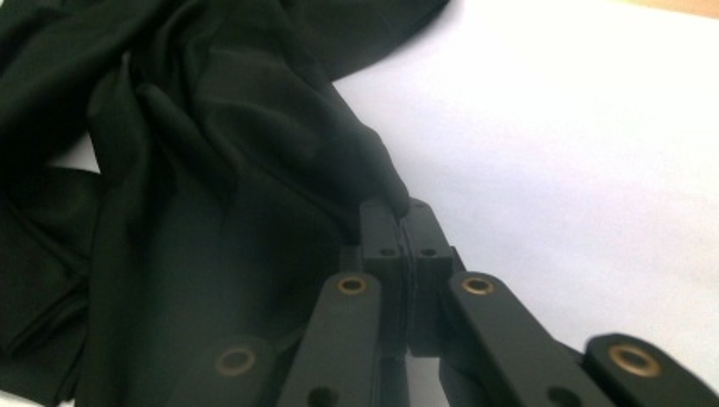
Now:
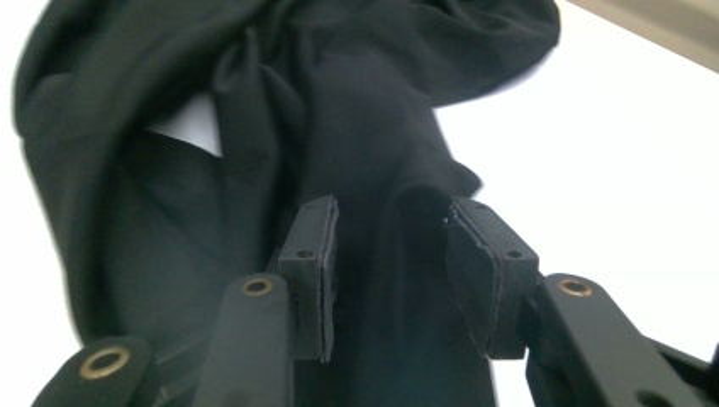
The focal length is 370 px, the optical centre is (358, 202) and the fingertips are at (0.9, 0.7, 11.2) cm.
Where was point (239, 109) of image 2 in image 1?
[110, 125]
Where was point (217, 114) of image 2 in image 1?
[91, 136]
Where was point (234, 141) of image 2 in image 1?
[108, 155]
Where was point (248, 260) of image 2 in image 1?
[115, 259]
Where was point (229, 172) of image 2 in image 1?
[111, 186]
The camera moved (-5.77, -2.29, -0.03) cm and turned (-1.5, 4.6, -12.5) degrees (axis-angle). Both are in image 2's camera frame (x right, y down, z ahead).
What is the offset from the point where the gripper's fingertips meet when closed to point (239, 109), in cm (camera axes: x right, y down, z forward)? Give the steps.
Match in image 1: (110, 125)
Lens distortion: small
With the camera's turn undone = (110, 125) rotated by (1.5, -4.6, 12.5) degrees = (88, 51)
Parallax in x = 88 − 239 = -151 px
Pixels from centre = 88 − 358 = -270 px
Depth = (focal length × move right − pixels from centre × move ahead) / parallax = (370 × (-5.77) − (-270) × (-0.03)) / (-151) = (-2134.9 − 8.1) / (-151) = -2143 / (-151) = 14.2 cm
Right of the camera = (x − centre x) × depth / focal length = (239 − 358) × 14.2 / 370 = -4.6 cm
Down from the camera = (y − centre y) × depth / focal length = (109 − 202) × 14.2 / 370 = -3.6 cm
From the fingertips = (right, down, depth) − fingertips = (-4.6, -3.6, 14.2) − (0.9, 0.7, 11.2) = (-5.5, -4.3, 3.0) cm
Would the fingertips close on that exact spot? no
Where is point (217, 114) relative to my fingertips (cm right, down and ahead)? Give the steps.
Match in image 1: (91, 136)
Lens distortion: small
With the camera's turn undone = (91, 136) rotated by (1.5, -4.6, 12.5) degrees = (65, 58)
Parallax in x = 65 − 217 = -152 px
Pixels from centre = 65 − 358 = -293 px
Depth = (focal length × move right − pixels from centre × move ahead) / parallax = (370 × (-5.77) − (-293) × (-0.03)) / (-152) = (-2134.9 − 8.79) / (-152) = -2143.69 / (-152) = 14.1 cm
Right of the camera = (x − centre x) × depth / focal length = (217 − 358) × 14.1 / 370 = -5.4 cm
Down from the camera = (y − centre y) × depth / focal length = (114 − 202) × 14.1 / 370 = -3.4 cm
From the fingertips = (right, down, depth) − fingertips = (-5.4, -3.4, 14.1) − (0.9, 0.7, 11.2) = (-6.3, -4.1, 2.9) cm
Would the fingertips close on that exact spot? no
